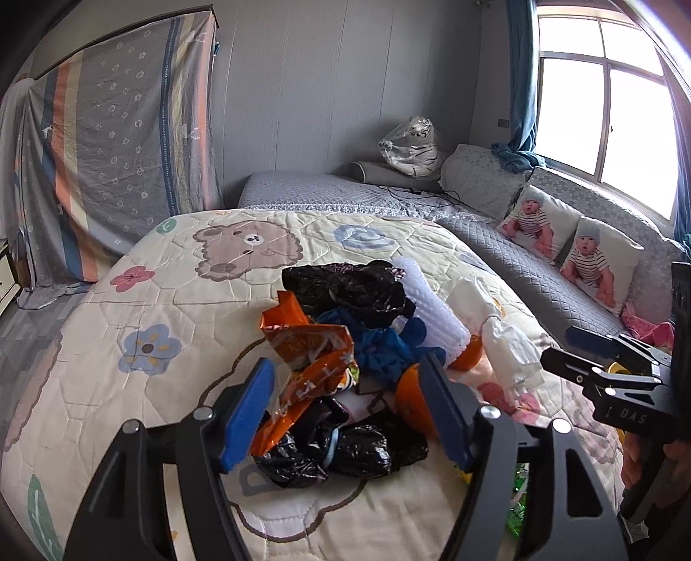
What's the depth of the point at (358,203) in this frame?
118.6 centimeters or so.
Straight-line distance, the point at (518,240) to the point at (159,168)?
Somewhere around 193.3 centimeters.
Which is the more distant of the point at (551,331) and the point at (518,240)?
It would be the point at (518,240).
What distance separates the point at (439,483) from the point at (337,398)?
Looks like 10.9 centimeters.
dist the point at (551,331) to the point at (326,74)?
Roughly 206.0 centimeters in a straight line.
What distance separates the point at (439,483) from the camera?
Its depth is about 14.6 centimeters.
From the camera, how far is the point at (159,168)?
Depth: 106.3 centimeters.
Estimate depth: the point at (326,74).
It's 145.0 centimeters away.
